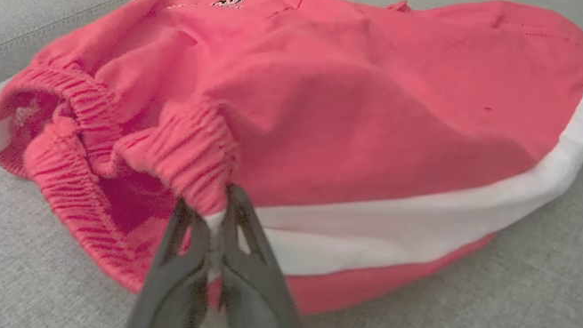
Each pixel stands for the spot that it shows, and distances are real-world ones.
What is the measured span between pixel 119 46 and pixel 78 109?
0.255 ft

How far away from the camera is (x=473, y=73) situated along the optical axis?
0.25 metres

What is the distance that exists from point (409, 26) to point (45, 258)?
0.742 feet

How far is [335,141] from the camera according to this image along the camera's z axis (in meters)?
0.13

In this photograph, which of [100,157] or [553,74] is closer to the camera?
[100,157]

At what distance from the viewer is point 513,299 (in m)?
0.16

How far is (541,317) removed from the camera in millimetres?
158

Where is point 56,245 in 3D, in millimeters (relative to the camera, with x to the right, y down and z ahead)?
(-92, 33, 158)

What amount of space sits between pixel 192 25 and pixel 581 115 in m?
0.20

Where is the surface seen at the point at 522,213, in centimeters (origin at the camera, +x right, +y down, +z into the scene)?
(8.5, 1.9, 17.9)

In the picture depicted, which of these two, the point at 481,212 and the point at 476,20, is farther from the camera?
the point at 476,20

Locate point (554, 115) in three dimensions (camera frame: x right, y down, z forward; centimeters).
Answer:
(12.4, -2.4, 23.1)

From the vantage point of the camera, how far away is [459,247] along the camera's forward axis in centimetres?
16.1

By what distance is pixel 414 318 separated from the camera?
0.15 m

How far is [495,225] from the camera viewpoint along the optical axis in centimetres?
17.2

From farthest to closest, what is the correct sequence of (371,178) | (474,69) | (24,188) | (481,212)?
(474,69) > (24,188) > (481,212) > (371,178)

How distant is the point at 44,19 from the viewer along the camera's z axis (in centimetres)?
45.2

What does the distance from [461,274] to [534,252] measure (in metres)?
0.03

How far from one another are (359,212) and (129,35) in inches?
6.67

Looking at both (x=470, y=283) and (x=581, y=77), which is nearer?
(x=470, y=283)

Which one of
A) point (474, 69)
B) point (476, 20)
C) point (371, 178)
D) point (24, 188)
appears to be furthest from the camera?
point (476, 20)

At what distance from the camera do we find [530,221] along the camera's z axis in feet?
0.62

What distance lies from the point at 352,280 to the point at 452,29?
186mm
